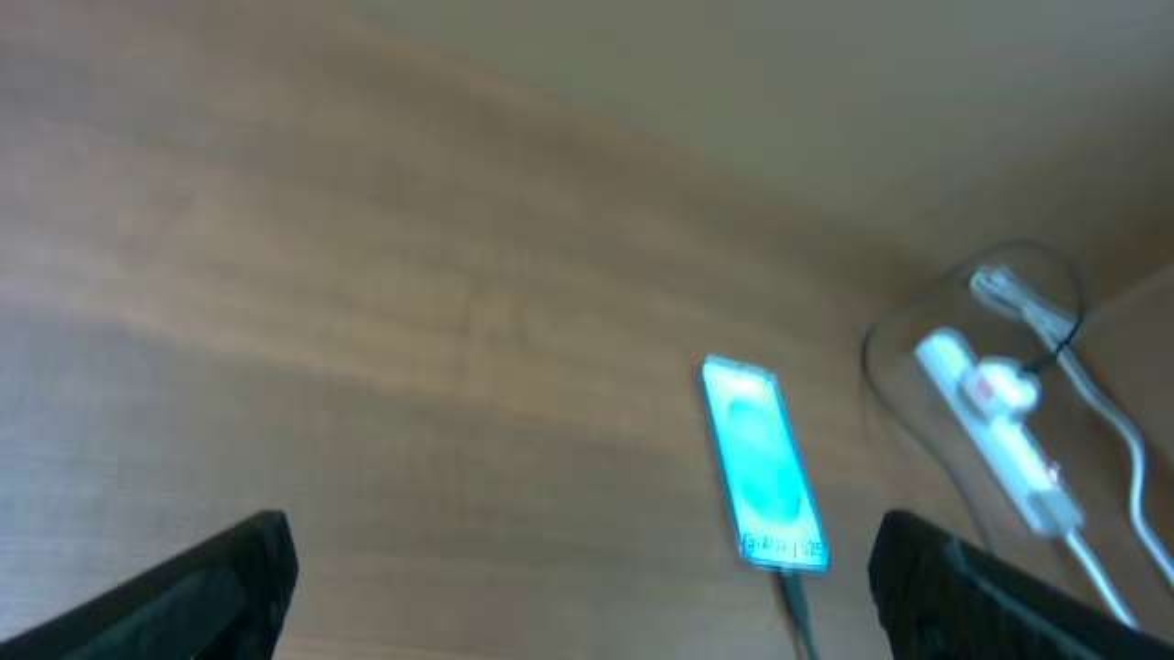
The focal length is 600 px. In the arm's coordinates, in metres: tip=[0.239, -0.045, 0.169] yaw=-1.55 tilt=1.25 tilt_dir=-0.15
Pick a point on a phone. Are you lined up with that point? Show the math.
Phone: at (773, 503)
Where the gripper would land if it went straight down: below the picture
Error right in the picture: about 0.223 m
Error up in the picture: about 0.141 m
Picture right, in the arm's axes = (cos(yaw), sin(yaw)) = (cos(-1.55), sin(-1.55)) = (0.021, -1.000)
Picture up, in the arm's axes = (-sin(yaw), cos(yaw)) = (1.000, 0.021)
Move = error right * picture right + error up * picture up = 0.223 * (0.021, -1.000) + 0.141 * (1.000, 0.021) = (0.146, -0.220) m
New position = tip + move = (0.239, -0.045) + (0.146, -0.220) = (0.385, -0.265) m
Distance to move = sqrt(0.146^2 + (-0.220)^2) = 0.264 m
Lined up (within 0.02 m)? 0.264 >= 0.02, so no
